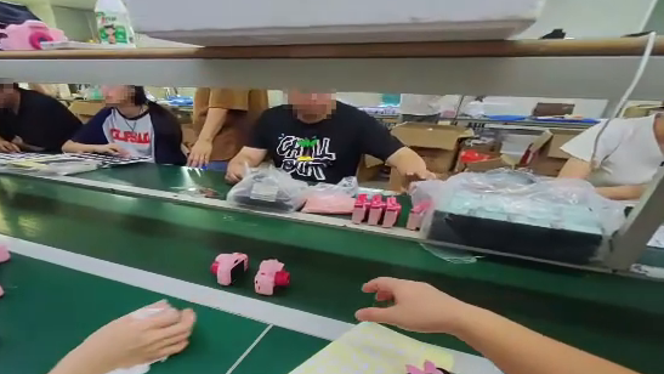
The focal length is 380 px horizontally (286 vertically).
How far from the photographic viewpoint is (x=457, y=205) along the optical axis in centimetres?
90.3

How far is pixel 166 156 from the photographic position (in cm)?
186.5

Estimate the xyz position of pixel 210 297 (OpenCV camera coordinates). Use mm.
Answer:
(-200, 241, 577)

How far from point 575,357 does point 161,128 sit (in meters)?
1.977

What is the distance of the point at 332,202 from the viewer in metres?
1.065

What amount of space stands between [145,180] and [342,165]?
3.357 ft

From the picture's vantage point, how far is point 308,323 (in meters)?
0.534

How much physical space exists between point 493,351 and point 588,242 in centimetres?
63.9

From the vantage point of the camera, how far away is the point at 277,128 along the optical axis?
162.7cm

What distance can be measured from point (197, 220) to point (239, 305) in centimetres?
60.7

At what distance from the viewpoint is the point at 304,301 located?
1.439m

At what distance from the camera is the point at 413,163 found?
55.55 inches

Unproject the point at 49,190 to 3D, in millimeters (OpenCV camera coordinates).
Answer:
(-1114, 14, 1401)

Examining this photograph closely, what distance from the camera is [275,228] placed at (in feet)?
3.327

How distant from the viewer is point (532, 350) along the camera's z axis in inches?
11.06

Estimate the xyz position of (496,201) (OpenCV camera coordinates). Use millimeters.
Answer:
(368, 51, 914)
